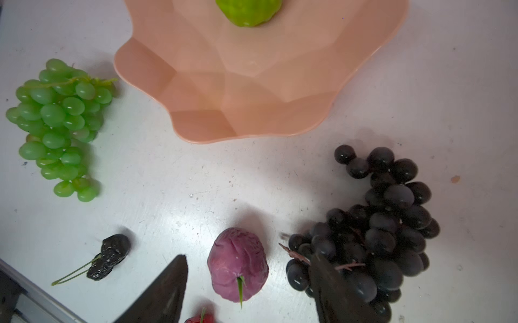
- If the green ball at pixel column 63, row 189 started tipping sideways toward the bumpy lime-green ball at pixel column 247, row 12, which side of the green ball at pixel column 63, row 189, right or left as the camera sees it, would need a brace?
1) right
2) left
- 1)
- If the bumpy lime-green ball at pixel column 247, row 12 and the green ball at pixel column 63, row 189 traded places, would the green ball at pixel column 63, row 189 end up to the left or right of the bumpy lime-green ball at pixel column 247, row 12?
1) right
2) left
- 1)
- With y measured upward from the image's bottom edge, is the y of the bumpy lime-green ball at pixel column 247, row 12 less than the y of the green ball at pixel column 63, row 189?
1) no
2) yes
- 1)
- Would a line sliding down from the top of the photo reach the green ball at pixel column 63, row 189 before the bumpy lime-green ball at pixel column 247, row 12?
1) yes
2) no
- 2)
